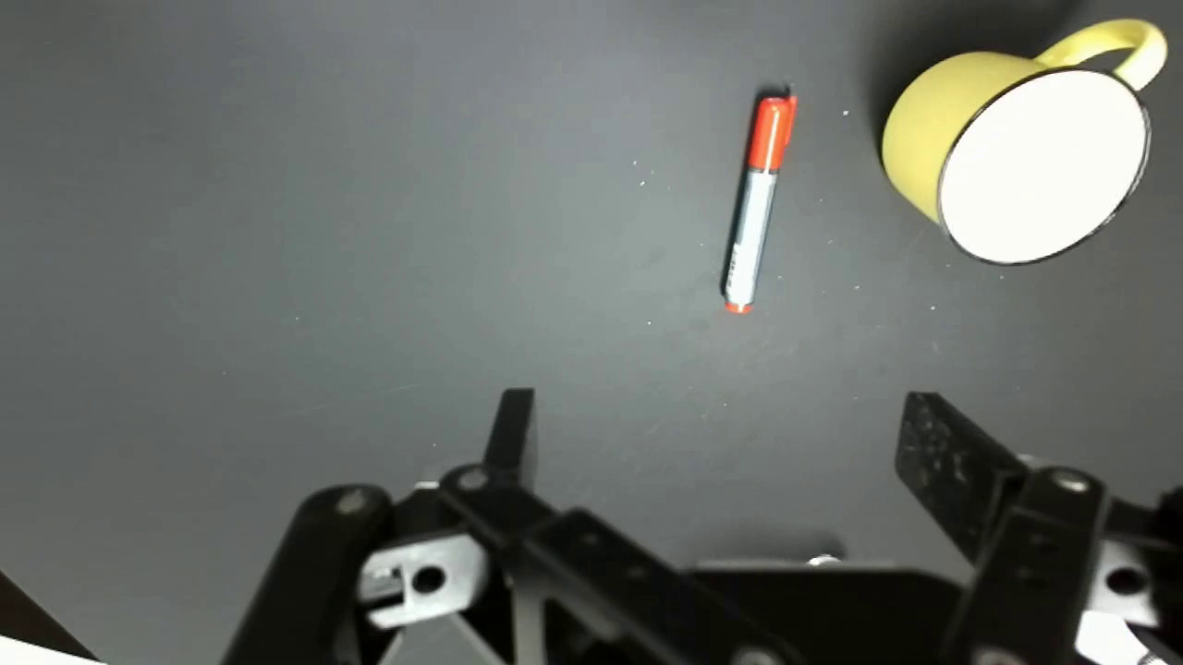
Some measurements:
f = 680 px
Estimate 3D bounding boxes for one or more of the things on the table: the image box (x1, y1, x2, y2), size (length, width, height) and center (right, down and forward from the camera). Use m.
- yellow enamel mug: [882, 19, 1167, 264], [0.127, 0.092, 0.088], [0.221, -0.111, 0.350] m

